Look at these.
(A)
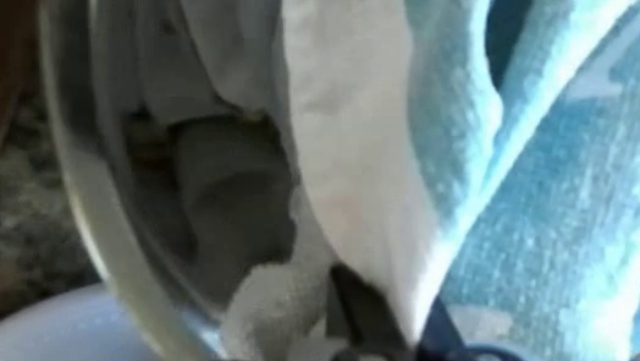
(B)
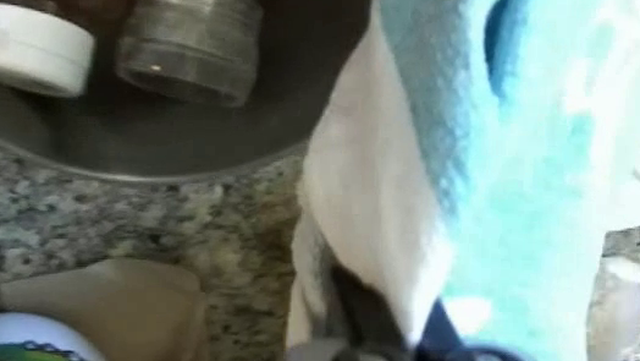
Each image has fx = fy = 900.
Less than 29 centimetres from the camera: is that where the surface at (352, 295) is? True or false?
true

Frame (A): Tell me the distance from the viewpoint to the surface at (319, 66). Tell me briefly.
Roughly 16.5 centimetres from the viewpoint.

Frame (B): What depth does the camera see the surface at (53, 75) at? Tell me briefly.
Approximately 28.2 centimetres.

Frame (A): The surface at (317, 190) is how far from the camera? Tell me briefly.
15.8 centimetres, roughly.

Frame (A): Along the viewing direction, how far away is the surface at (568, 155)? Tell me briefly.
Maybe 17.0 centimetres.

